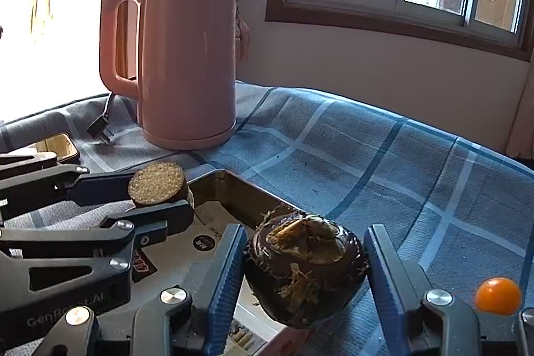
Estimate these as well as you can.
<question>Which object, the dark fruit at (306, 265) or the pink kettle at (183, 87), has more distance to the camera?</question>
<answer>The pink kettle.</answer>
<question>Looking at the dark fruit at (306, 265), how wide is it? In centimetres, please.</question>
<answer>3.9 centimetres.</answer>
